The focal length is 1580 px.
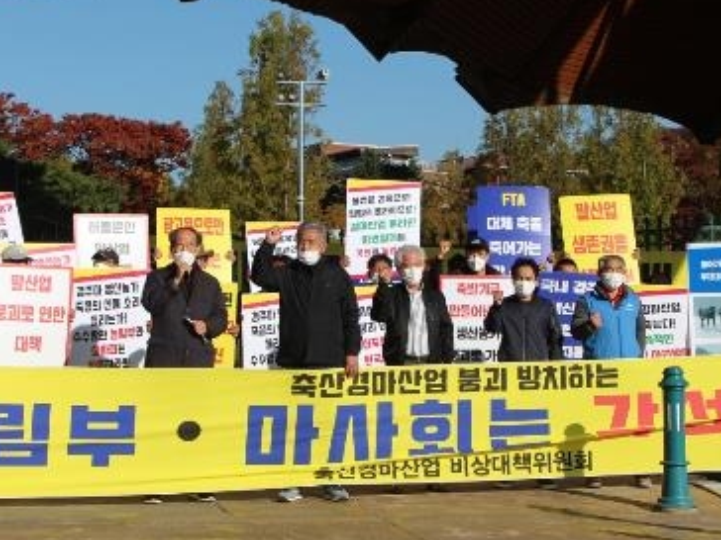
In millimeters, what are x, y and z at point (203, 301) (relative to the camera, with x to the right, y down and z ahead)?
(-1339, 269, 13478)

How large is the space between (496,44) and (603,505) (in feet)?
31.6

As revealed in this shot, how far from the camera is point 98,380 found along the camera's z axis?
41.9 feet

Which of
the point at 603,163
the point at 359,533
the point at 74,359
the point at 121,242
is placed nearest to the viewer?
the point at 359,533

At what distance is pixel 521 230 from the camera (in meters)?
18.7

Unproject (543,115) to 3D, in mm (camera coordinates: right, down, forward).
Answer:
(6513, -5490, 55967)

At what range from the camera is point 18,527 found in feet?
36.7

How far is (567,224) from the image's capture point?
1884 cm

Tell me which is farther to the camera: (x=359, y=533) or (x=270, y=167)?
(x=270, y=167)

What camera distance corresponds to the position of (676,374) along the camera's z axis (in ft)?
41.4

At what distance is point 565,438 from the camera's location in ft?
44.6

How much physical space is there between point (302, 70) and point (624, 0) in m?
39.4

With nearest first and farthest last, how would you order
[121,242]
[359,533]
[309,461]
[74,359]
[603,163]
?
[359,533]
[309,461]
[74,359]
[121,242]
[603,163]

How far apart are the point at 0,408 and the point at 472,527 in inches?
154

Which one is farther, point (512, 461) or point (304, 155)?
point (304, 155)

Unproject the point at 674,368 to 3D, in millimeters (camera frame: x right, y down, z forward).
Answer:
(2525, 796, 12714)

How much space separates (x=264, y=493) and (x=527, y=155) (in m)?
43.6

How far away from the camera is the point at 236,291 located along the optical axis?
18.6 m

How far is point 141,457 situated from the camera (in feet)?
42.1

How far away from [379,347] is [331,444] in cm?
419

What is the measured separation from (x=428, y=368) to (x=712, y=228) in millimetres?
10733

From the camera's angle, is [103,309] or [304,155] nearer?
[103,309]

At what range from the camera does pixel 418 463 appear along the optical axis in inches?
524
